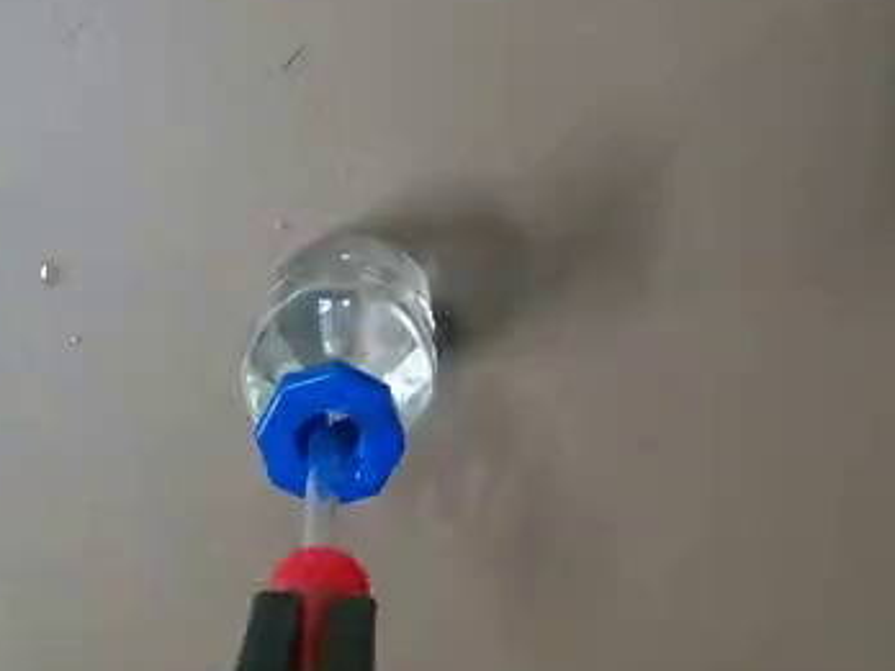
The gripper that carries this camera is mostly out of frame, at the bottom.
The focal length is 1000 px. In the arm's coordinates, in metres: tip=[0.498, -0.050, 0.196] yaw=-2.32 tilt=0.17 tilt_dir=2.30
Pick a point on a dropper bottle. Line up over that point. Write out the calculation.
Dropper bottle: at (340, 363)
Spot straight below the gripper: (344, 414)
Gap right in the picture ≈ -0.001 m
Gap up in the picture ≈ 0.011 m
Picture right, in the arm's axes = (cos(yaw), sin(yaw)) = (cos(-2.32), sin(-2.32)) = (-0.681, -0.732)
Picture up, in the arm's axes = (-sin(yaw), cos(yaw)) = (0.732, -0.681)
Move = gap right × picture right + gap up × picture up = -0.001 × (-0.681, -0.732) + 0.011 × (0.732, -0.681) = (0.009, -0.007) m
Target = tip + move = (0.498, -0.050) + (0.009, -0.007) = (0.507, -0.057) m
Length of the move = √(0.009² + (-0.007)²) = 0.011 m
Lined up before the move (within 0.02 m)? 0.011 < 0.02, so yes
